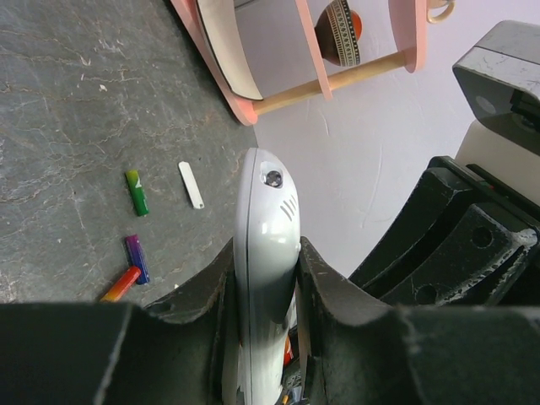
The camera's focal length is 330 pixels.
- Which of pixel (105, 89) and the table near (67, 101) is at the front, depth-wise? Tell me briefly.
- the table near (67, 101)
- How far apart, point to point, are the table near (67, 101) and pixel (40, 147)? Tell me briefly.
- Around 0.053 m, point to point.
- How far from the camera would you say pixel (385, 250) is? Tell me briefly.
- About 0.159 m.
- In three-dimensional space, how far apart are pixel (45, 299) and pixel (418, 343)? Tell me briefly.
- Roughly 0.236 m in a straight line.
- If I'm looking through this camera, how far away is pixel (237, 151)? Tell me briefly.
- Close to 0.634 m.
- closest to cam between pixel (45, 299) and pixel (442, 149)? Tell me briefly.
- Pixel (45, 299), it seems.
